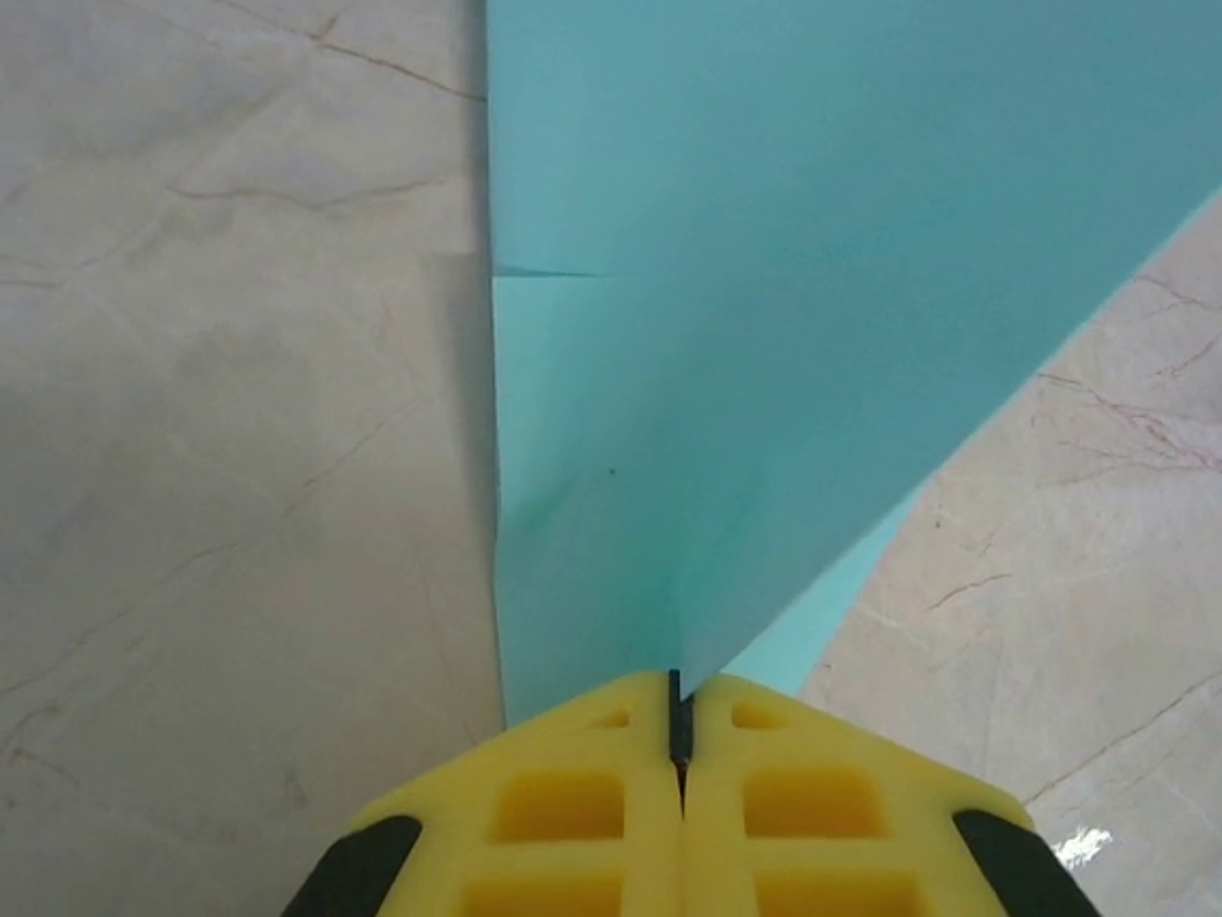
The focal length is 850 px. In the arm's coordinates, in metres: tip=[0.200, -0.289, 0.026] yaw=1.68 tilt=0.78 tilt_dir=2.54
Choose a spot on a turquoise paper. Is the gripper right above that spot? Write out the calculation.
Turquoise paper: pixel (840, 143)
Going straight down, the gripper lands at: (634, 703)
Gap right in the picture: about 0.030 m
Gap up in the picture: about 0.074 m
Picture right, in the arm's axes = (cos(yaw), sin(yaw)) = (cos(1.68), sin(1.68)) = (-0.109, 0.994)
Picture up, in the arm's axes = (-sin(yaw), cos(yaw)) = (-0.994, -0.109)
Move = gap right * picture right + gap up * picture up = 0.030 * (-0.109, 0.994) + 0.074 * (-0.994, -0.109) = (-0.077, 0.022) m
New position = tip + move = (0.200, -0.289) + (-0.077, 0.022) = (0.123, -0.267) m
Length of the move = sqrt((-0.077)^2 + 0.022^2) = 0.080 m
Lined up (within 0.02 m)? 0.080 >= 0.02, so no
